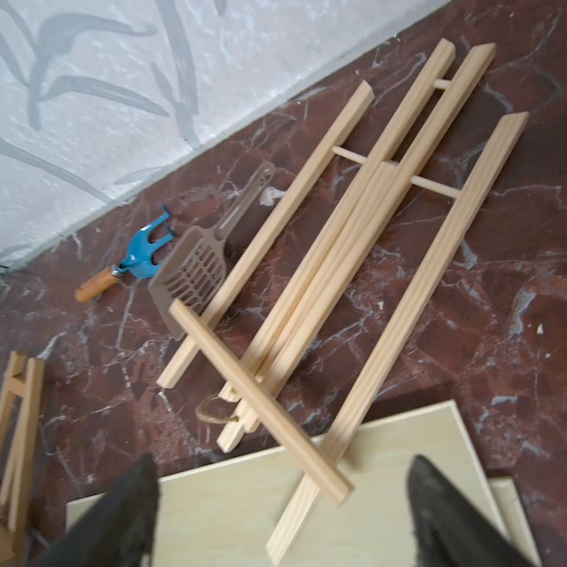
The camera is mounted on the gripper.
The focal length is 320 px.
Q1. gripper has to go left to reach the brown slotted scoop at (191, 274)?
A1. Yes

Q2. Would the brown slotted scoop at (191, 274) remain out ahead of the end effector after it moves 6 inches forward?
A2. Yes

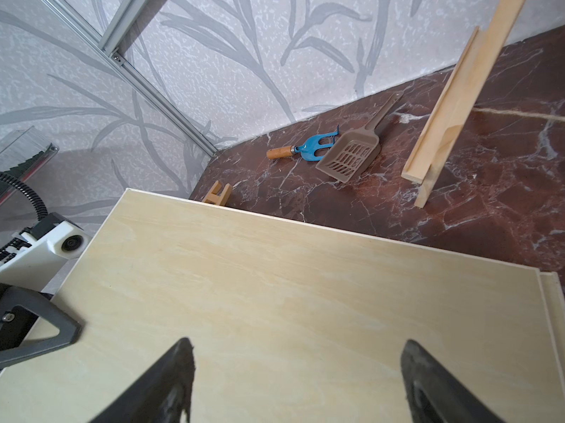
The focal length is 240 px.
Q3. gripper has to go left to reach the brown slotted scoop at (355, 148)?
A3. No

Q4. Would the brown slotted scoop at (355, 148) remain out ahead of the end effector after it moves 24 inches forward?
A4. No

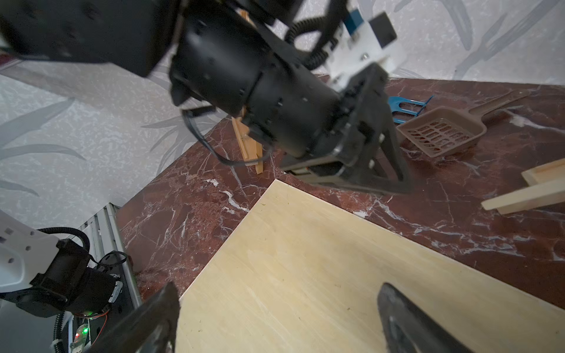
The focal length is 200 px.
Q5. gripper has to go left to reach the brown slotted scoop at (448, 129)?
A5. No

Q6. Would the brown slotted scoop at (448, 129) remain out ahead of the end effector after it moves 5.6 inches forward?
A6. Yes

